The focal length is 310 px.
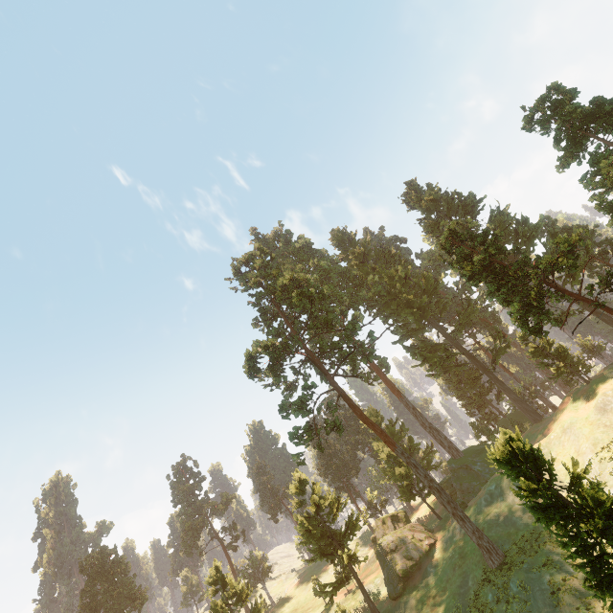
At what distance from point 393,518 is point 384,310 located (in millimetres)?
33512

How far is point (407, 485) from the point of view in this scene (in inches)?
1726

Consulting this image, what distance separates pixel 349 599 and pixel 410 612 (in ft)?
45.1

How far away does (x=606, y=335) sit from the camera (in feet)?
252

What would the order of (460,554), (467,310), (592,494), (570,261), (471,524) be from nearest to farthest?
1. (592,494)
2. (570,261)
3. (471,524)
4. (460,554)
5. (467,310)

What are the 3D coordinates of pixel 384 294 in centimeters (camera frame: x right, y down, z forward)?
(1359, -208, 5338)

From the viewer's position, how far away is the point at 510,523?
30344 mm

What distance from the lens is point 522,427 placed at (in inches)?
1895

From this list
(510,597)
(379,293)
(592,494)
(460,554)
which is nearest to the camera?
(592,494)

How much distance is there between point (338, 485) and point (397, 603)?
41085mm

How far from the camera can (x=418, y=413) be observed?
48.8 m

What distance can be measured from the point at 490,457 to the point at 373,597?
1554 inches

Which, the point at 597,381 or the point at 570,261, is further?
the point at 597,381

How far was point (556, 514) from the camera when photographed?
11.9 m

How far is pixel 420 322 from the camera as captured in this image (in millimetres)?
52719

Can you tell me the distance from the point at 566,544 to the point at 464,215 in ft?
157

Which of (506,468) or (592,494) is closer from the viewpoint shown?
(592,494)

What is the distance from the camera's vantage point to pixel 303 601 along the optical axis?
55.2 m

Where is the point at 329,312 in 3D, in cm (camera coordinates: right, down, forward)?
(331, 91, 4503)

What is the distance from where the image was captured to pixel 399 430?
182ft

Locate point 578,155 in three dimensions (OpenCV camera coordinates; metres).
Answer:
(22.83, -12.68, 25.77)

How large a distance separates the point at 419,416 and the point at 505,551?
2122 cm

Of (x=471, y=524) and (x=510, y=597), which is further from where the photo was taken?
(x=471, y=524)
